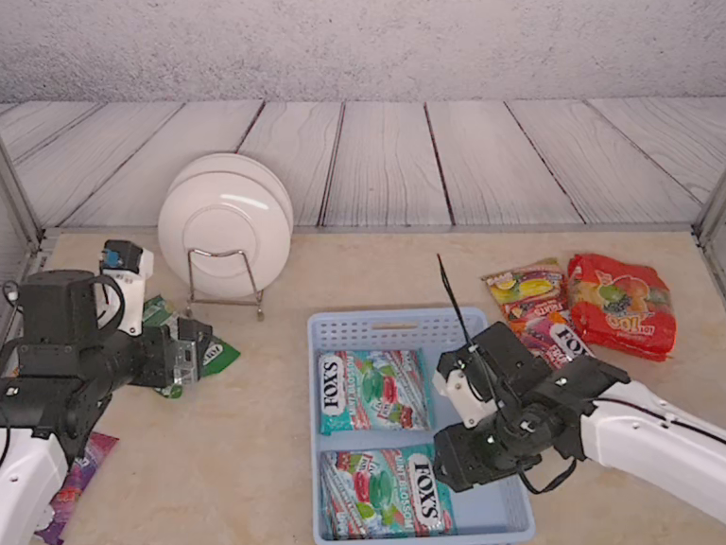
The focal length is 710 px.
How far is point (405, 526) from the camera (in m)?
0.875
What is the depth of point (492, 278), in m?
1.142
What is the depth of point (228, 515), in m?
0.908
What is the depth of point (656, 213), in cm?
126.4
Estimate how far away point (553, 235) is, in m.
1.233
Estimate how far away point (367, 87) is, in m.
1.055
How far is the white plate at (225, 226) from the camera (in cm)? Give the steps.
Actual span ≈ 21.9 cm
Endpoints: (225, 153), (225, 299)
Apparent span = 299 - 153 = 146 px
Depth = focal length · actual span / apparent span = 710 · 21.9 / 146 = 106.5 cm
